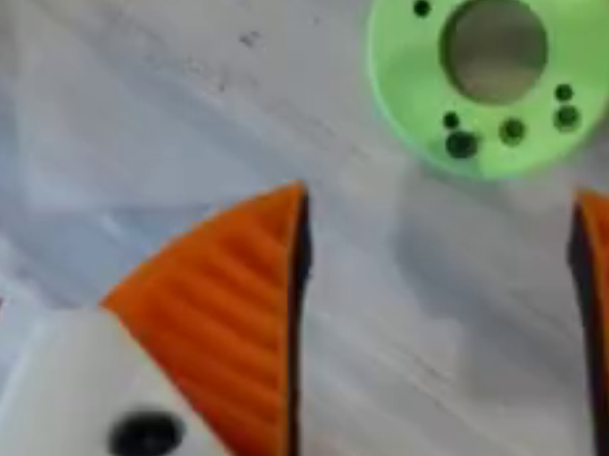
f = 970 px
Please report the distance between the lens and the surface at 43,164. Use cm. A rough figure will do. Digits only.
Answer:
40
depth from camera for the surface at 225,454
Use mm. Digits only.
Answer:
142
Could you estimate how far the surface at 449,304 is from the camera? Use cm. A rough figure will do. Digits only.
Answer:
37
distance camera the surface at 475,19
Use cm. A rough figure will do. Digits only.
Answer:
34
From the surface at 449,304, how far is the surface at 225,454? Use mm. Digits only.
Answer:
235
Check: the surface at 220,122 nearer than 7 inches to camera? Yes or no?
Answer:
no
